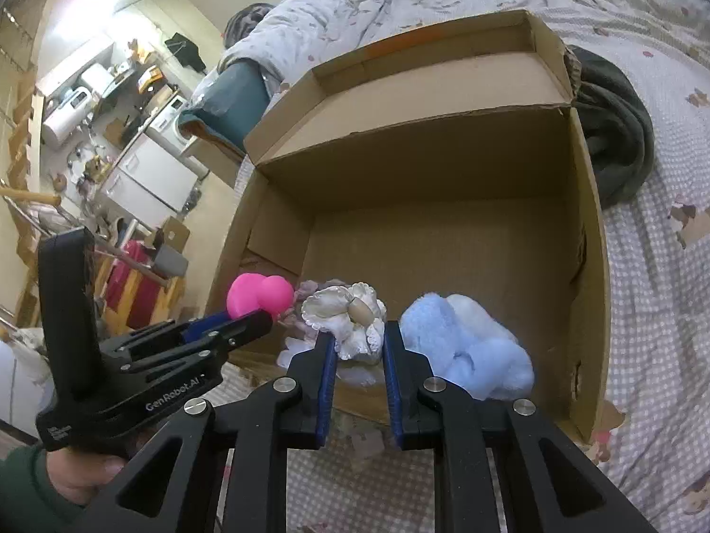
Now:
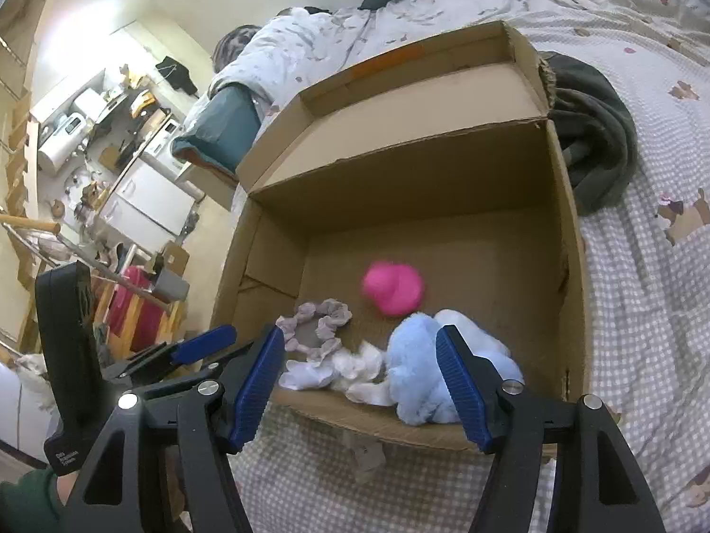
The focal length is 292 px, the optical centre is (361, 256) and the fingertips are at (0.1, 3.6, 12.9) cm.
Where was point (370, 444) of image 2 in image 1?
[368, 431]
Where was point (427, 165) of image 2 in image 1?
[443, 145]
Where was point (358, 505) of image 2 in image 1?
[353, 494]
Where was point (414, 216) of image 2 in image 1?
[424, 197]
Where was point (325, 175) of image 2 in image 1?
[336, 149]
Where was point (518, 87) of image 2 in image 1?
[540, 75]
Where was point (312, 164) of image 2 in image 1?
[324, 138]
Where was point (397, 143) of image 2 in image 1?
[415, 119]
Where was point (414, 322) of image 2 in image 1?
[427, 302]
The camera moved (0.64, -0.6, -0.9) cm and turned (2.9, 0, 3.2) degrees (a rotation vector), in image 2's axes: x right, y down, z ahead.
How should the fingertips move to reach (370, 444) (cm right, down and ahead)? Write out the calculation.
Same point in image 1: (368, 431)
Lens distortion: too large to triangulate
Depth ≈ 20.7 cm
Right of the camera ≈ 0.7 cm
Down from the camera ≈ 15.7 cm
Offset = (right, down, depth) − fingertips = (0.7, 15.7, 20.7) − (0.1, 3.6, 12.9) = (0.6, 12.1, 7.8) cm
Would the fingertips close on that exact spot? no
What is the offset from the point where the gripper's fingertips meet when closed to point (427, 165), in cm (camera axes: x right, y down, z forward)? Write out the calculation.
Same point in image 1: (443, 145)
Lens distortion: too large to triangulate
Depth ≈ 20.7 cm
Right of the camera ≈ 4.9 cm
Down from the camera ≈ -6.8 cm
Offset = (right, down, depth) − fingertips = (4.9, -6.8, 20.7) − (0.1, 3.6, 12.9) = (4.8, -10.4, 7.8) cm
Would the fingertips close on that exact spot? no
